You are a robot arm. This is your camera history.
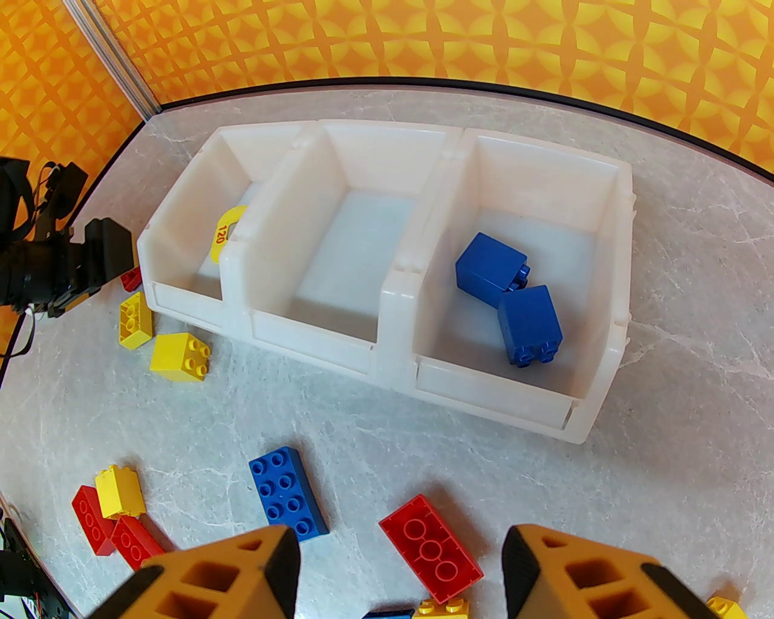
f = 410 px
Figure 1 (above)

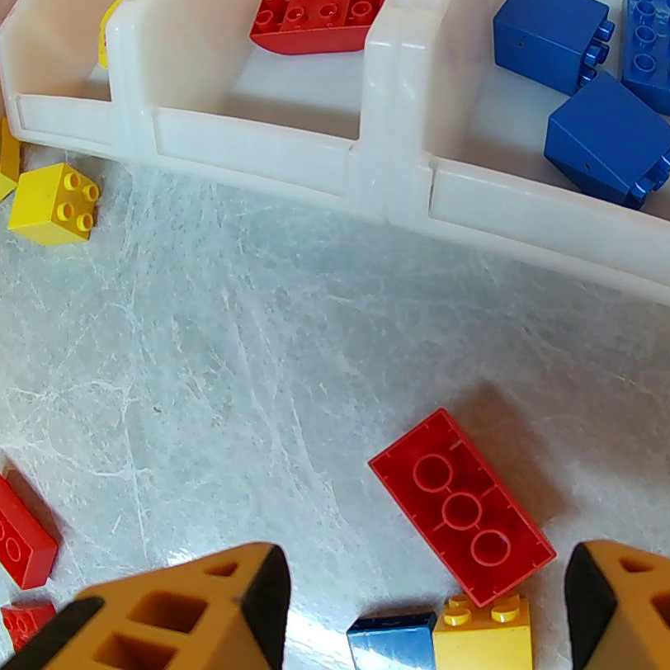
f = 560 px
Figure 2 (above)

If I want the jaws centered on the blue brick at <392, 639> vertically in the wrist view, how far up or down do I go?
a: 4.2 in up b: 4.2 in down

b

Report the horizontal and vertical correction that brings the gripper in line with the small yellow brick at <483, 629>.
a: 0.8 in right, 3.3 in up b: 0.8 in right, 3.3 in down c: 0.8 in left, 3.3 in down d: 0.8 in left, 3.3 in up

b

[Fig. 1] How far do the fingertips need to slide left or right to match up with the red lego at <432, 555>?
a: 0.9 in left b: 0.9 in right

b

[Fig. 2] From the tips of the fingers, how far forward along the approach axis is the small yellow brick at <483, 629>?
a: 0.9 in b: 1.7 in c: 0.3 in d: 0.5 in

a

